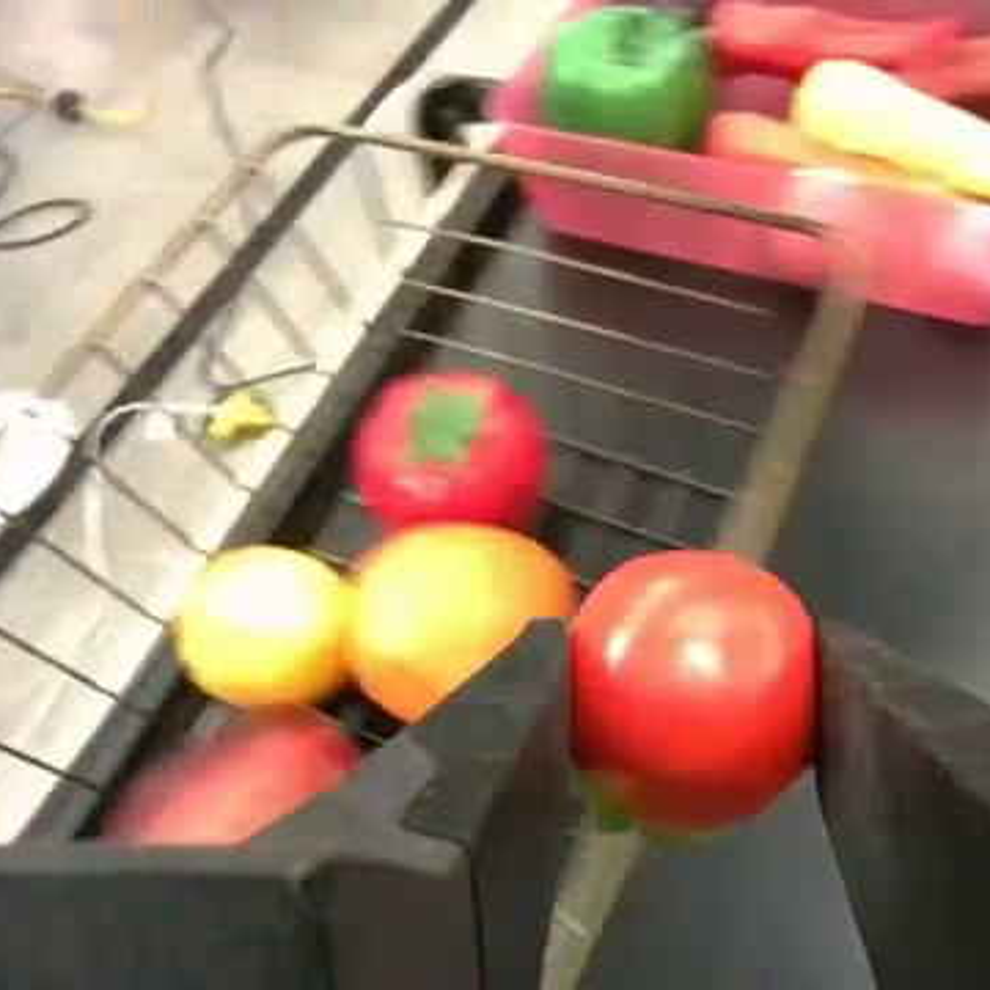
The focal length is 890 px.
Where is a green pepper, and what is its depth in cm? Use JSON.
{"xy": [631, 67], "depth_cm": 39.2}
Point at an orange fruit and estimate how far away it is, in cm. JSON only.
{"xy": [262, 617], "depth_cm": 28.4}
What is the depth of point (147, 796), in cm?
25.9
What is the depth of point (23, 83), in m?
2.370
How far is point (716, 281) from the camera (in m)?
0.421
